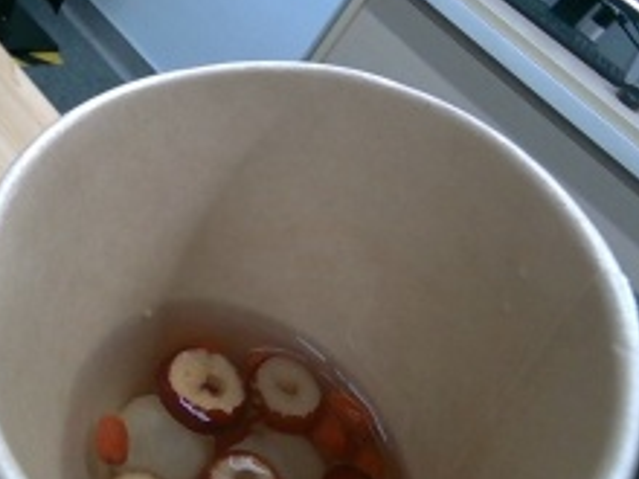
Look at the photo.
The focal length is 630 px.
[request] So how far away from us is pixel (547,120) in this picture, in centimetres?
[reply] approximately 132.3 centimetres
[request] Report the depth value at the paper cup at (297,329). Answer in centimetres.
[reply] approximately 13.8 centimetres
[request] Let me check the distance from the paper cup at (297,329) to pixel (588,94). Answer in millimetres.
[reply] approximately 1307 millimetres
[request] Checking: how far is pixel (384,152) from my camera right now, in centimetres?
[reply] approximately 10.2 centimetres
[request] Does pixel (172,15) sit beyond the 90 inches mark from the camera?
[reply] no
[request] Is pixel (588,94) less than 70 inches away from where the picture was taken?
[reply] yes
